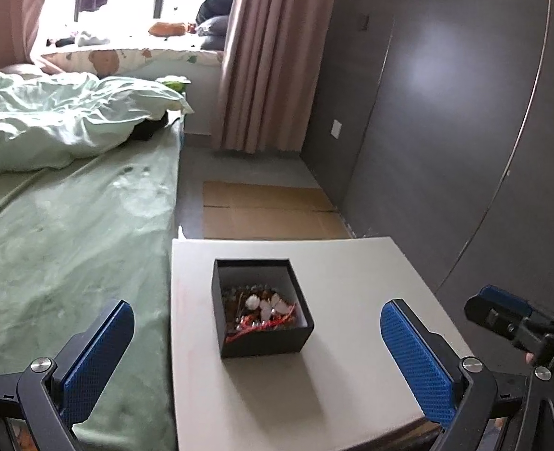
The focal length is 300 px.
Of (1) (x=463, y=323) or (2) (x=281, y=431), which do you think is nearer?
(2) (x=281, y=431)

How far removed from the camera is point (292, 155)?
199.4cm

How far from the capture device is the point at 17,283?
0.949 ft

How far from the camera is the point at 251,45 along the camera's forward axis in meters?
1.39

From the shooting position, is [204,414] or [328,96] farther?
[328,96]

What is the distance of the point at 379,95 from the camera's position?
3.702ft

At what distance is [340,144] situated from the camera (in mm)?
1457

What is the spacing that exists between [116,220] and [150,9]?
7.904 feet

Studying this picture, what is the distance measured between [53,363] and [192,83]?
1.79 metres

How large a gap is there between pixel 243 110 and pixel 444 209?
4.016 feet

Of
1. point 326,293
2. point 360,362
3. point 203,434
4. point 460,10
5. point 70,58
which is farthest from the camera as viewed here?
point 70,58

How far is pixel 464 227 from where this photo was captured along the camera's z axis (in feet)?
2.43

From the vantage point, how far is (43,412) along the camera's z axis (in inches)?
1.64

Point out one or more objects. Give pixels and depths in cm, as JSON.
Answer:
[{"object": "dark wall panel", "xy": [469, 111], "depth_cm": 69.5}, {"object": "black open box", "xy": [261, 306], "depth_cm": 35.4}, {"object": "white table", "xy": [349, 361], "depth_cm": 34.2}]

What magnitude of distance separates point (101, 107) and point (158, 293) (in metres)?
0.64

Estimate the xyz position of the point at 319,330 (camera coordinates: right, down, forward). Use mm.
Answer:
(58, 140, 377)

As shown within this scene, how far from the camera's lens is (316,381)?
1.021 feet

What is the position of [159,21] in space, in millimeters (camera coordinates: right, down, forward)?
(-882, -1575, 1759)
